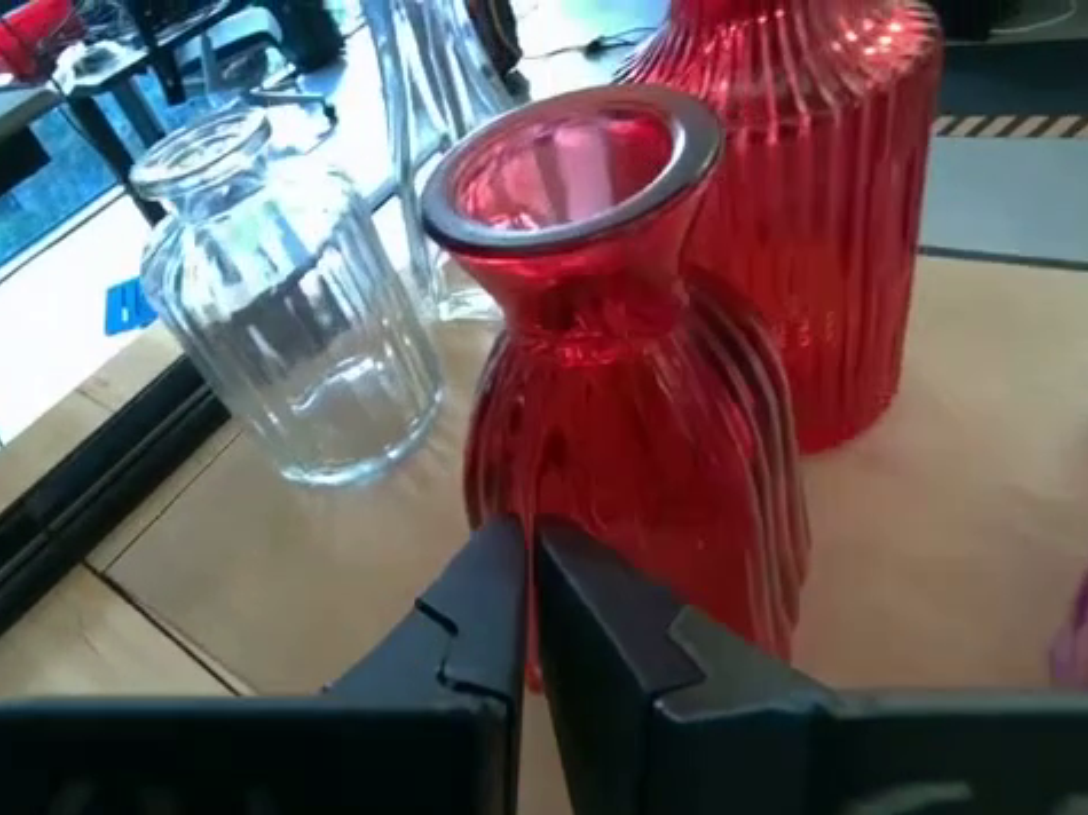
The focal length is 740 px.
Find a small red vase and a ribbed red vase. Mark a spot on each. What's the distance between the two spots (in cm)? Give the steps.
Small red vase: pixel (631, 442), depth ≈ 10.6 cm
Ribbed red vase: pixel (809, 69), depth ≈ 12.3 cm
Offset across the image ≈ 7.0 cm
Depth offset = 12.3 - 10.6 = 1.7 cm
Straight-line distance = sqrt(offset across the image^2 + depth offset^2) = sqrt(7.0^2 + 1.7^2) = 7.2 cm
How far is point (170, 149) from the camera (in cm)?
17.7
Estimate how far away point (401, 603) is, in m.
0.185
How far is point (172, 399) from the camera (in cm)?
53.7
